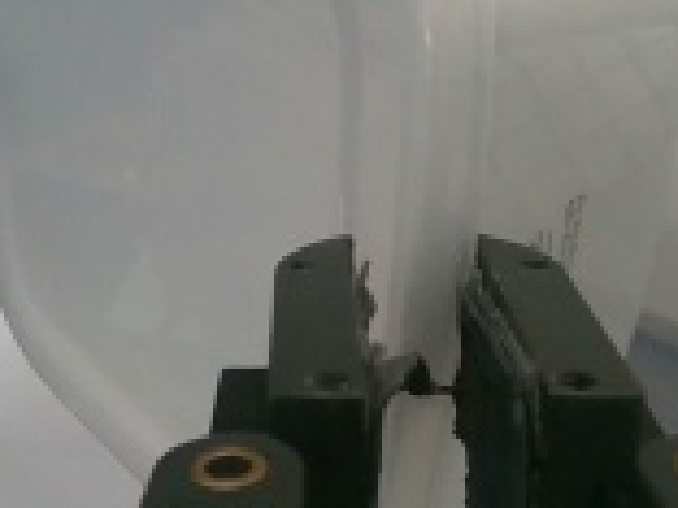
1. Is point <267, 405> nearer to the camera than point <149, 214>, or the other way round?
point <267, 405>
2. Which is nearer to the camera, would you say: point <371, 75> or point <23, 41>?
point <371, 75>
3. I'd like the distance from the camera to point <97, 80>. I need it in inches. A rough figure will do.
7 in
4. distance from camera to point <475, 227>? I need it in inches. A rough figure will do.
4 in
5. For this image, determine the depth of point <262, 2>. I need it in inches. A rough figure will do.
5 in
